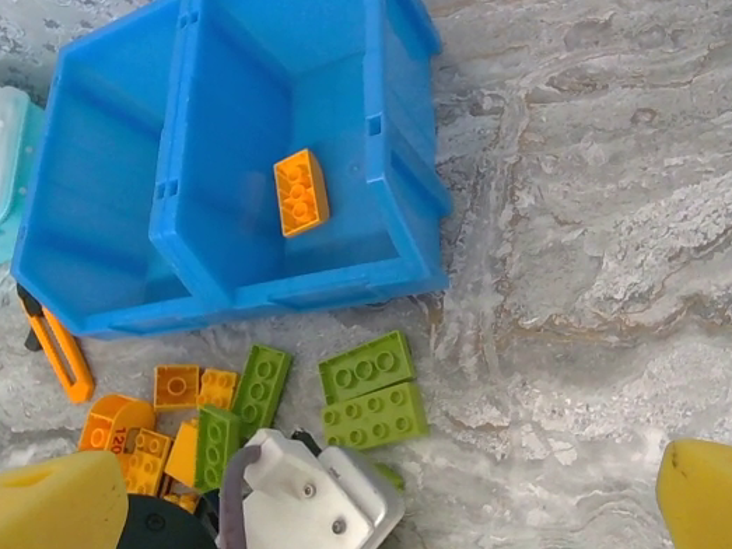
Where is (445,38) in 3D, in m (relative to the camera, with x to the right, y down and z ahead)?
(0.062, -0.184, 0.419)

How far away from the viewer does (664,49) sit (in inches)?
13.16

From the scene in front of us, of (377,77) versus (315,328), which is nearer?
(377,77)

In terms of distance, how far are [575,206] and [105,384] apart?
16.37 inches

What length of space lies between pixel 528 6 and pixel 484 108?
0.086 meters

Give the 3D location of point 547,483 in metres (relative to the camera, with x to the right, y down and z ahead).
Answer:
(0.101, 0.116, 0.300)

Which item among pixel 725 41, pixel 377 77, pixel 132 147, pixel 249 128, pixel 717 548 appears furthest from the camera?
pixel 132 147

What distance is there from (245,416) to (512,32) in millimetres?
338

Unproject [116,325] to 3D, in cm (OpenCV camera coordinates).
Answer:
(-19.0, 3.9, 42.3)

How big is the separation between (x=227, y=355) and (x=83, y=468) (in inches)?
14.00

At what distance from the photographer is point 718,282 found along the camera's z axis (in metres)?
0.286

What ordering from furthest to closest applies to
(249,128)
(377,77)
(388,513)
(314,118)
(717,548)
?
(314,118), (249,128), (377,77), (388,513), (717,548)

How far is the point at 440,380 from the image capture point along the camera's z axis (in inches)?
13.60

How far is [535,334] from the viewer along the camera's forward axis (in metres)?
0.325

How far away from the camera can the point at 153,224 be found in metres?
0.341

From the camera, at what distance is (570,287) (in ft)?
1.058

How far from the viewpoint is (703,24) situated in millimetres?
327

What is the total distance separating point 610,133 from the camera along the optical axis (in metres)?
0.336

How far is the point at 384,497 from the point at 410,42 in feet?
0.945

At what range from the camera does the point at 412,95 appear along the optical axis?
1.146 ft

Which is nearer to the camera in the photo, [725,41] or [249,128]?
[725,41]

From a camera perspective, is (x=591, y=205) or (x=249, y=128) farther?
(x=249, y=128)

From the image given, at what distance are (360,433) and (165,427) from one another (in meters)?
0.187
